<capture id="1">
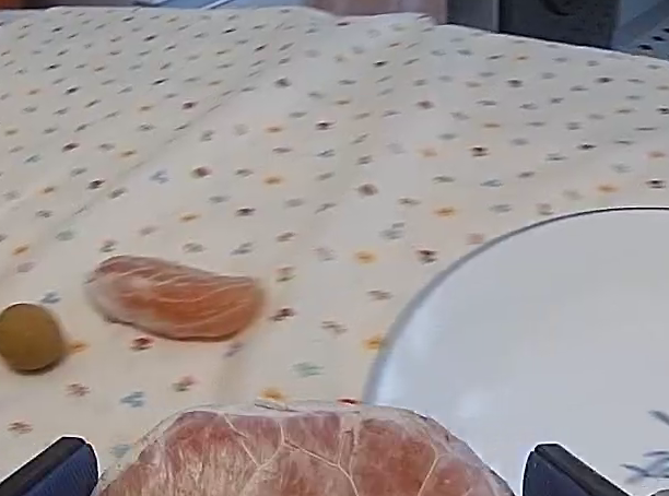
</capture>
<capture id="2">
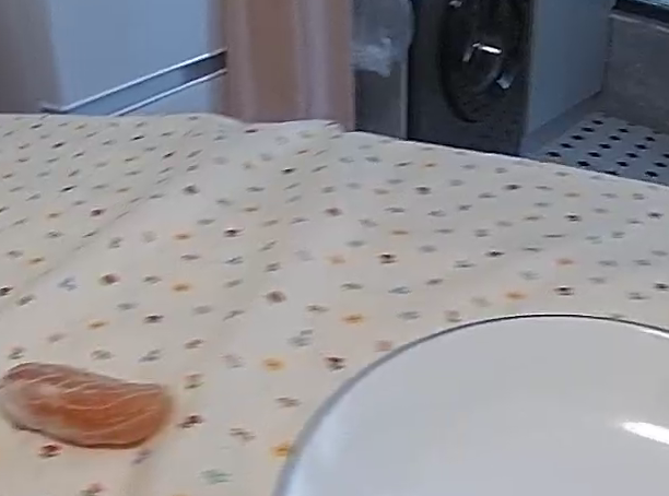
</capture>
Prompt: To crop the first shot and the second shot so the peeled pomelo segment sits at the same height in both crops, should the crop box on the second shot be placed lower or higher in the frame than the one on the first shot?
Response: lower

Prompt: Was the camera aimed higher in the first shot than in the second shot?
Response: no

